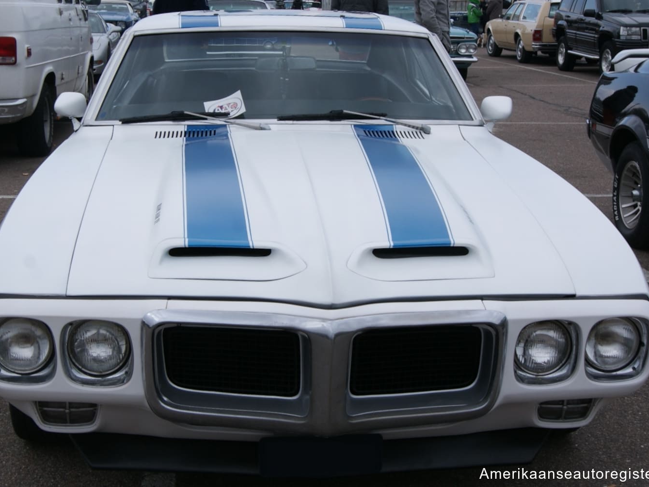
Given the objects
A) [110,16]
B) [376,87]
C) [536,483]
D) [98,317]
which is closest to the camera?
[98,317]

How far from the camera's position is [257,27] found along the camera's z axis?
4009 mm

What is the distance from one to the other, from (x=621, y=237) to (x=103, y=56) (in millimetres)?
12293

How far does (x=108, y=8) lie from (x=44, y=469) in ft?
67.7

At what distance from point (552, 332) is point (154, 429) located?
45.5 inches

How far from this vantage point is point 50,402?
2.39 meters

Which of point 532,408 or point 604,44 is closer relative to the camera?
point 532,408

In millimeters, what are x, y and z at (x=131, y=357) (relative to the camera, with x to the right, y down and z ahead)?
(-520, 306, 2288)

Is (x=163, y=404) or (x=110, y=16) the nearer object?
(x=163, y=404)

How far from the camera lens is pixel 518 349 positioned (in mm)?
2381

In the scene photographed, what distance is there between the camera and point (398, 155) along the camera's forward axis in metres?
3.34

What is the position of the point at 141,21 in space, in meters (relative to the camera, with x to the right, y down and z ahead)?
(-0.91, -1.10, 4.22)

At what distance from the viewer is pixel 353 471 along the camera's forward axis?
237 cm

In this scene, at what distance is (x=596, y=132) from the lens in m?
6.06

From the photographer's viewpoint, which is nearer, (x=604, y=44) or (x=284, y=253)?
(x=284, y=253)

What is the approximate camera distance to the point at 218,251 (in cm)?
246

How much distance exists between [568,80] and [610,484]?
1465cm

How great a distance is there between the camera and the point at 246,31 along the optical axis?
399 centimetres

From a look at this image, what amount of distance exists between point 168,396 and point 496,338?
90 cm

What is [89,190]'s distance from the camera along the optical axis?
291 centimetres

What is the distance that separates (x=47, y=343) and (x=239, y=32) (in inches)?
83.6

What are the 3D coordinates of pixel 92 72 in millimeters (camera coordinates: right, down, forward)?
(-3065, -2260, 11228)

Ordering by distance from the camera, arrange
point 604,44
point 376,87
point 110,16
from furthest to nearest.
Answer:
point 110,16
point 604,44
point 376,87
